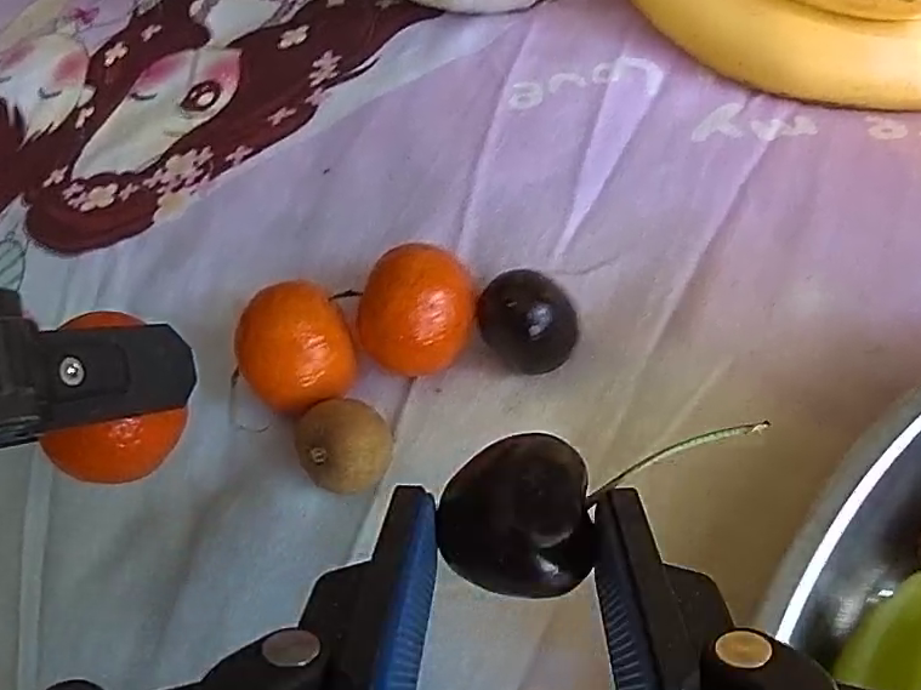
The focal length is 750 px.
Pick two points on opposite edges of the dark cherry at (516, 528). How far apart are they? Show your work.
Real size ≈ 2.7 cm
Endpoints: (516, 435), (516, 596)
Apparent size = 596 - 435 = 161 px
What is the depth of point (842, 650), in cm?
14.1
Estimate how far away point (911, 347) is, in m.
0.19
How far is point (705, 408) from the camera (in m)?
0.19
